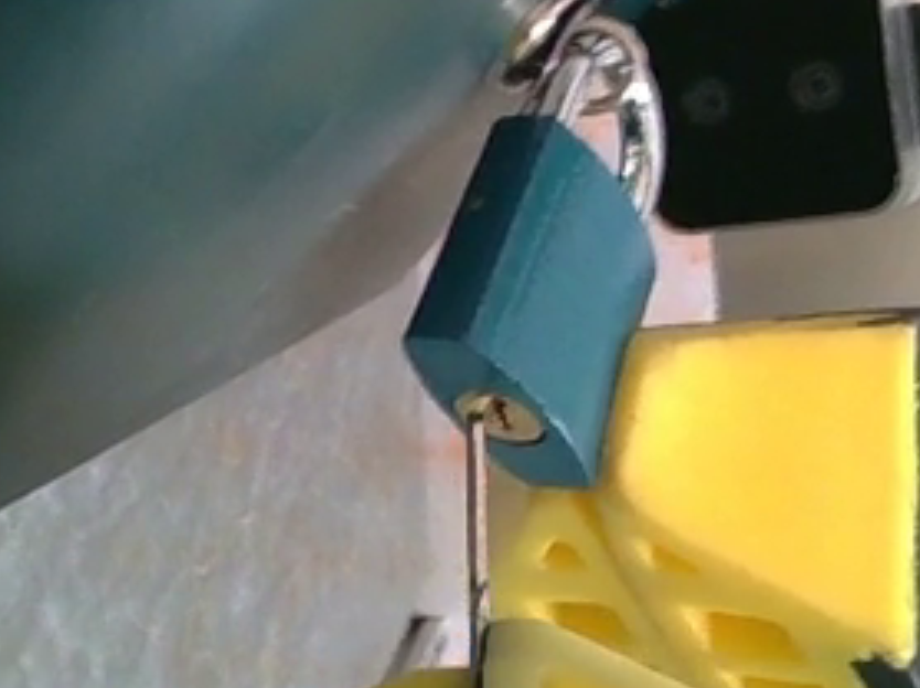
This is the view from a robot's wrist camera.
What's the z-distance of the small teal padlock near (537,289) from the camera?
4.3 inches from the camera.

